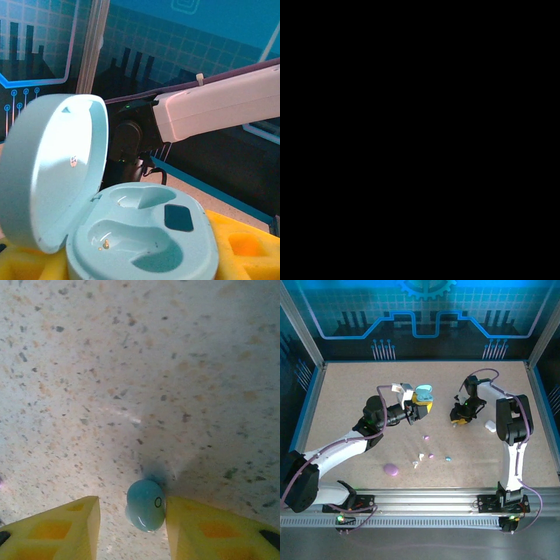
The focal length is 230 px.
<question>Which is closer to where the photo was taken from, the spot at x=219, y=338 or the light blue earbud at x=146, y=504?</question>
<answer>the spot at x=219, y=338</answer>
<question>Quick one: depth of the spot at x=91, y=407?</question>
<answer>3.8 inches</answer>
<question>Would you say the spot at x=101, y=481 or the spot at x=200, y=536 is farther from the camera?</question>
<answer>the spot at x=101, y=481</answer>
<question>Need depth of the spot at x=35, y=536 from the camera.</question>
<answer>2.5 inches</answer>
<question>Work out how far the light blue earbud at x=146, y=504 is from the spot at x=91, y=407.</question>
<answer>1.8 inches</answer>
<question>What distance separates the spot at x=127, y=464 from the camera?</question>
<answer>4.0 inches</answer>
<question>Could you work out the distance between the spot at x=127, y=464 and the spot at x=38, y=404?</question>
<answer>2.1 inches</answer>
